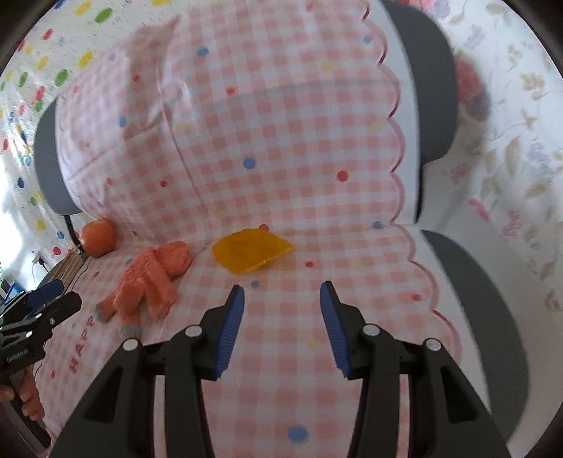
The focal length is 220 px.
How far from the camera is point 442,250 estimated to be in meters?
0.22

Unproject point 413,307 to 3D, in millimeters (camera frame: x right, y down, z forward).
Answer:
(133, 70, 180)

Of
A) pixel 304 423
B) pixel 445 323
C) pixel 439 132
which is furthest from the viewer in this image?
pixel 439 132

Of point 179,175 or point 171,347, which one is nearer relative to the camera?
point 171,347

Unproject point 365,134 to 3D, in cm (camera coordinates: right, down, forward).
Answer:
(10.1, -12.4, 22.6)

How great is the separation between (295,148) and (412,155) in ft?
0.50

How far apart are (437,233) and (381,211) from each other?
91mm

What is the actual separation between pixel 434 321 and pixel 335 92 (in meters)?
0.26

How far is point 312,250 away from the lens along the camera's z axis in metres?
0.27

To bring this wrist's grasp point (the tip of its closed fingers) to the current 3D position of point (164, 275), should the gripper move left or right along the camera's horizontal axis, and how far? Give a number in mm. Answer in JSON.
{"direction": "left", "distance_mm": 133}

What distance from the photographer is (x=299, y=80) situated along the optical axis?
0.20m

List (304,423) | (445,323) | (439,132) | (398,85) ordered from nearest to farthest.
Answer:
(304,423) < (445,323) < (398,85) < (439,132)

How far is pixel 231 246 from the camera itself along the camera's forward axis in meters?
0.28

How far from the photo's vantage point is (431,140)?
0.695ft

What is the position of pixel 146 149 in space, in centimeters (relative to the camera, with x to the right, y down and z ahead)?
(-17.8, -11.7, 22.9)

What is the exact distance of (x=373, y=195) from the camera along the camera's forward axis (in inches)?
10.56

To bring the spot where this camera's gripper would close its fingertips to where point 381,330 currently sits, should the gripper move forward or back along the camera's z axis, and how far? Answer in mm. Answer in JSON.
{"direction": "back", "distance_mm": 56}

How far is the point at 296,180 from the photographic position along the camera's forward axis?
0.887ft

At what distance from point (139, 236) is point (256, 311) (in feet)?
0.90

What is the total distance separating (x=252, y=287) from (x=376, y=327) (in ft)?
0.55

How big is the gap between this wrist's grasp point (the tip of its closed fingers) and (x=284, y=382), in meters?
0.08

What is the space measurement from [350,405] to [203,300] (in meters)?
0.17

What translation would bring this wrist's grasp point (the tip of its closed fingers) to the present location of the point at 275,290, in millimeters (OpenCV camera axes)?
(-7, 18, 94)

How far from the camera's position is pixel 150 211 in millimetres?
291

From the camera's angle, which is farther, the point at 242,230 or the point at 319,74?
the point at 242,230

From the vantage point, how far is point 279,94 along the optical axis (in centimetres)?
20.7
